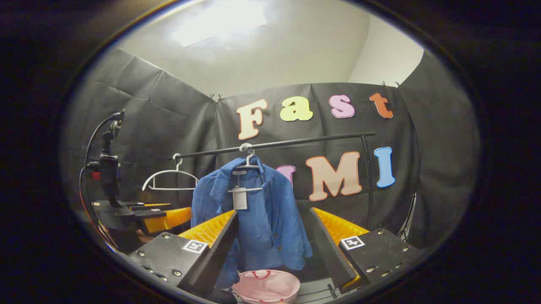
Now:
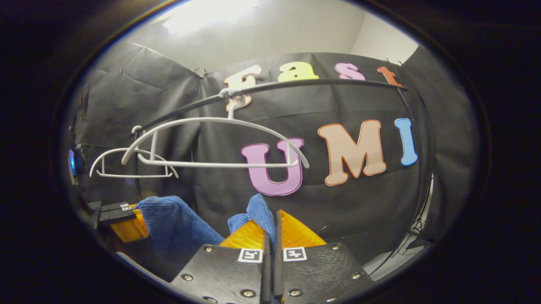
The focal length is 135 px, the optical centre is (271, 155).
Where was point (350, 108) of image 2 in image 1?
[335, 142]
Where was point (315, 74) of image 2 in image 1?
[310, 111]
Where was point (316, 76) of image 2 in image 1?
[311, 112]
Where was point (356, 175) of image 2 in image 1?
[334, 194]
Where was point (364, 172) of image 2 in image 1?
[342, 192]
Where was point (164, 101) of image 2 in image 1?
[189, 127]
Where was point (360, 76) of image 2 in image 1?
[350, 109]
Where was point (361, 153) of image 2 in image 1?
[339, 178]
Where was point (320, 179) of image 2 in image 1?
[306, 196]
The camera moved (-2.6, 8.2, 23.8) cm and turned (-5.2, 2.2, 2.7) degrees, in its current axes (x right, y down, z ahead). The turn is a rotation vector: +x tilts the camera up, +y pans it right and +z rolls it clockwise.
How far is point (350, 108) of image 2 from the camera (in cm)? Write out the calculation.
Match in image 1: (335, 142)
Lens distortion: too large to triangulate
Depth ≈ 56.9 cm
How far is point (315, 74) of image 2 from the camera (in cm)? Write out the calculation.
Match in image 1: (310, 111)
Lens distortion: too large to triangulate
Depth ≈ 64.8 cm
